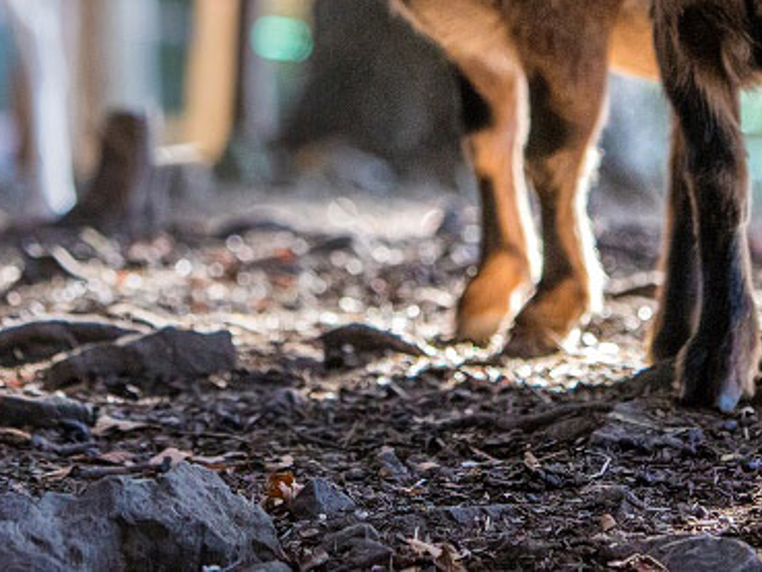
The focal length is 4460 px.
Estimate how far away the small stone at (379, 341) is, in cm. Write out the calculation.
Edge pixels: (324, 362), (425, 348)
Physical span ≈ 24.9 cm
Apparent span = √((425 − 324)² + (362 − 348)²) = 102 px
Depth = focal length × physical span ÷ apparent span = 4460 × 24.9 ÷ 102 = 1088.8 cm
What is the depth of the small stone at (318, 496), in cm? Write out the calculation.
Edge pixels: (288, 498), (357, 507)
Physical span ≈ 12.2 cm
Apparent span = √((357 − 288)² + (507 − 498)²) = 70 px
Depth = focal length × physical span ÷ apparent span = 4460 × 12.2 ÷ 70 = 777.3 cm
